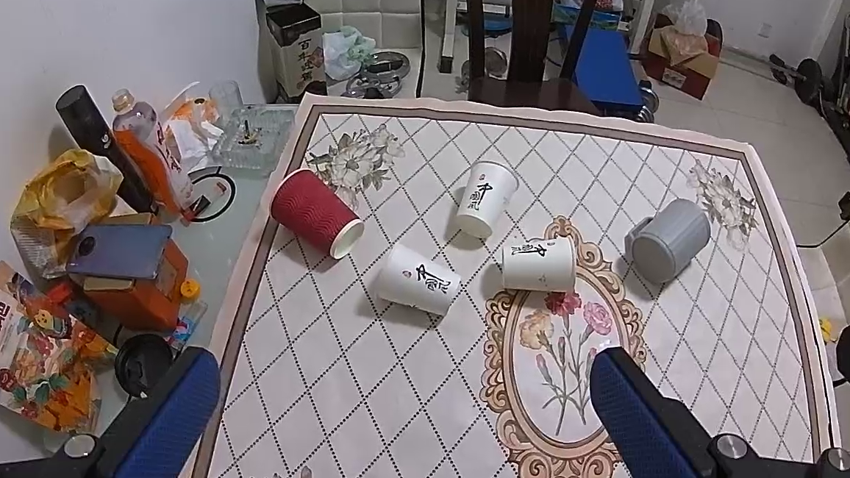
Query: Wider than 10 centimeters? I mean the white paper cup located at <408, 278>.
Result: no
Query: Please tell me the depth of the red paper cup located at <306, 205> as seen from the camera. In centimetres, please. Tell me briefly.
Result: The camera sees the red paper cup located at <306, 205> at a depth of 57.2 centimeters.
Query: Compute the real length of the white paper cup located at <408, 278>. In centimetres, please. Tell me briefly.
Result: Lengthwise, the white paper cup located at <408, 278> comes in at around 9.2 centimeters.
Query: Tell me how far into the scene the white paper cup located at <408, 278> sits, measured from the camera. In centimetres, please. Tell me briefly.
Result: Along the camera's viewing axis, the white paper cup located at <408, 278> is 51.8 centimeters out.
